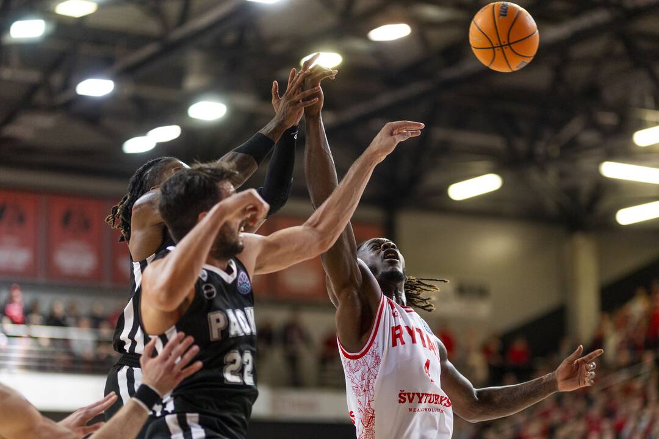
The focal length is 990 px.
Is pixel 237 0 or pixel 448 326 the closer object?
pixel 237 0

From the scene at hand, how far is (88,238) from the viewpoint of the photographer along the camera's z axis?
22.3 meters

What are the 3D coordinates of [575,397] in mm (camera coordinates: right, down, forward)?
(4860, 3532, 19656)

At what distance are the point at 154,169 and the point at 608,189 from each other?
81.3 ft

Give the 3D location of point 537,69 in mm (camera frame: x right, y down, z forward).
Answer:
(4510, -3242, 21500)

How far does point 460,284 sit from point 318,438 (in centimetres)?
849

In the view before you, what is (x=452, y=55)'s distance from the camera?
19.7 metres

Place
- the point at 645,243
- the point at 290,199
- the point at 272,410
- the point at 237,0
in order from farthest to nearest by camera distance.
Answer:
1. the point at 645,243
2. the point at 290,199
3. the point at 272,410
4. the point at 237,0

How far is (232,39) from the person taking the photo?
19.3 meters

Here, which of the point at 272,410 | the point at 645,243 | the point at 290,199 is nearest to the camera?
the point at 272,410

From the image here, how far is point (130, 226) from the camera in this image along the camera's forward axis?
5043 millimetres

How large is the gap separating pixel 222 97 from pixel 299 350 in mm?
6855

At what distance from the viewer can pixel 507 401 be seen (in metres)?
6.09

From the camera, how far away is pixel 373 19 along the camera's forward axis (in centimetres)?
1761

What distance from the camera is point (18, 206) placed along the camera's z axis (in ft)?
71.4

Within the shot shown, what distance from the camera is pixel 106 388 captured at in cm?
477

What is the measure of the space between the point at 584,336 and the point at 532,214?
3813 millimetres

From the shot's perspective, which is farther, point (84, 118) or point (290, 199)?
point (290, 199)

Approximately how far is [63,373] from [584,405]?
9.69 meters

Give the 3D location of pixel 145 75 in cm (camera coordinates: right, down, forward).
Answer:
(-387, -304, 2092)

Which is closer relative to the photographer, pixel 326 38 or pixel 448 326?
pixel 326 38

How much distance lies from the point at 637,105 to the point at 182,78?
1004cm

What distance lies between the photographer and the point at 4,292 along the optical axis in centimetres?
2089
